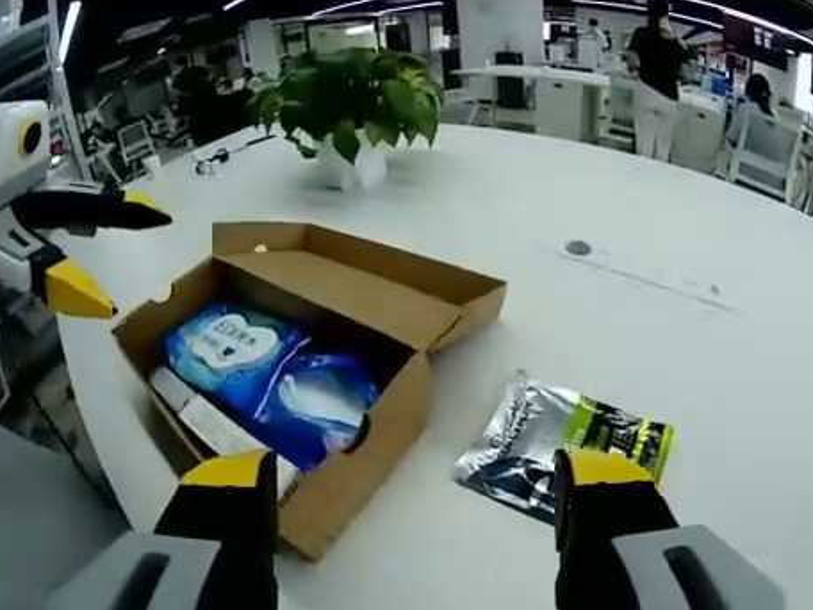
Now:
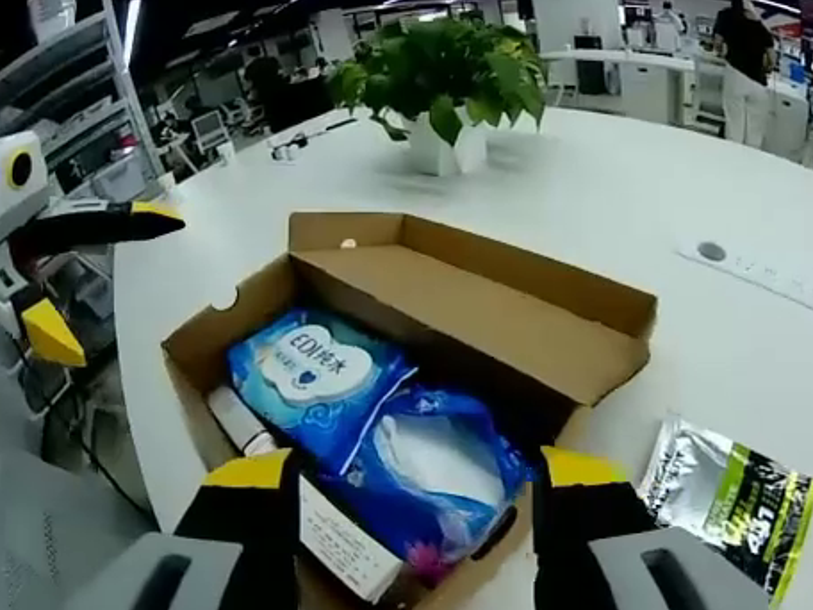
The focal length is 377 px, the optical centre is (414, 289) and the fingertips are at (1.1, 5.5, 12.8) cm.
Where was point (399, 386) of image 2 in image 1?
[296, 352]
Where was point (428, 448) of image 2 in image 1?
[316, 392]
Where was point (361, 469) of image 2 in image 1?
[268, 412]
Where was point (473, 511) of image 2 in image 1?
[347, 429]
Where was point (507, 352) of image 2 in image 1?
[374, 321]
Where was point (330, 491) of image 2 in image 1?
[248, 429]
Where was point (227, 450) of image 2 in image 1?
[166, 415]
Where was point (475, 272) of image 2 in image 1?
[360, 268]
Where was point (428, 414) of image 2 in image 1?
[317, 369]
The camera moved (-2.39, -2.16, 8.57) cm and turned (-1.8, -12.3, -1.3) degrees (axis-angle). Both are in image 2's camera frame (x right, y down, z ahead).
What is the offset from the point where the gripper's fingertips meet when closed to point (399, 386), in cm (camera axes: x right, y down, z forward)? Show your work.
In image 1: (296, 352)
Lens distortion: small
Without the rotation = (296, 352) rotated by (1.8, 12.3, 1.3) degrees = (380, 336)
Disparity in y = 336 − 386 = -50 px
Pixels from centre = 336 − 289 = 47 px
Depth = (focal length × move down − pixels from centre × move ahead) / disparity = (377 × (-2.16) − 47 × 8.57) / (-50) = (-814.32 − 402.79) / (-50) = -1217.11 / (-50) = 24.3 cm
Right of the camera = (x − centre x) × depth / focal length = (399 − 414) × 24.3 / 377 = -1.0 cm
Down from the camera = (y − centre y) × depth / focal length = (386 − 289) × 24.3 / 377 = 6.3 cm
From the fingertips = (right, down, depth) − fingertips = (-1.0, 6.3, 24.3) − (1.1, 5.5, 12.8) = (-2.1, 0.8, 11.5) cm
Between the fingers? no
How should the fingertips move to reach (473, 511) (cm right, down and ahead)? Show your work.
In image 1: (347, 429)
Lens distortion: too large to triangulate
Estimated depth ≈ 16.2 cm
Right of the camera ≈ 2.9 cm
Down from the camera ≈ 11.0 cm
From the fingertips = (right, down, depth) − fingertips = (2.9, 11.0, 16.2) − (1.1, 5.5, 12.8) = (1.8, 5.5, 3.4) cm
Between the fingers? no
